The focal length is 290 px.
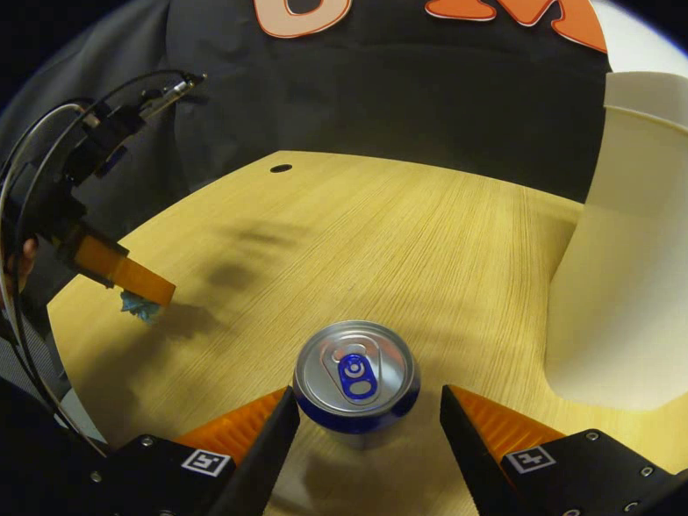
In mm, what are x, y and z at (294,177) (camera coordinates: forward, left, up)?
(543, 102, 185)

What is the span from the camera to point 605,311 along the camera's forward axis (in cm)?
11.0

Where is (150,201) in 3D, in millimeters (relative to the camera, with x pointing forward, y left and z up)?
(755, 643, 221)

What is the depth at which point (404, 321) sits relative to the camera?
24.2 centimetres

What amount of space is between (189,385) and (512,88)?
2.051ft

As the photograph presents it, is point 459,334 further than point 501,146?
No

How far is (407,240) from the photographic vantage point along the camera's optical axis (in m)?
0.346

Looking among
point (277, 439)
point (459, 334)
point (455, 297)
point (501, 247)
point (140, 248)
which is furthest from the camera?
point (140, 248)

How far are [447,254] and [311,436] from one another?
0.258m

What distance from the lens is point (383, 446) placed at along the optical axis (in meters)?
0.150

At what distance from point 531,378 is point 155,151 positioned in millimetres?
972

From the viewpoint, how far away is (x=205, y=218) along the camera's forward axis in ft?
1.428

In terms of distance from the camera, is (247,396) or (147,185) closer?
(247,396)

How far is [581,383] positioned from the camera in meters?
0.132

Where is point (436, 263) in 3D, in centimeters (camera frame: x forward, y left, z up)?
(30.3, -10.4, -0.7)

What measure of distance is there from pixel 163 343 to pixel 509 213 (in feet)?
1.636

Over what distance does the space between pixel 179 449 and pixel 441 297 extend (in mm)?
253

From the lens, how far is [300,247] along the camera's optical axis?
1.145 feet

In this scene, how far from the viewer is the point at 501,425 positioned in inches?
3.37

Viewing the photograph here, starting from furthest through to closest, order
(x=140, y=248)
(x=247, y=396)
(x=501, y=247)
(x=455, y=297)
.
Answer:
1. (x=140, y=248)
2. (x=501, y=247)
3. (x=455, y=297)
4. (x=247, y=396)

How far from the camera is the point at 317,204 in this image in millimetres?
443

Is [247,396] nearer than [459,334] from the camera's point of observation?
Yes

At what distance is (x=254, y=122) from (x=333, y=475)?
2.606ft
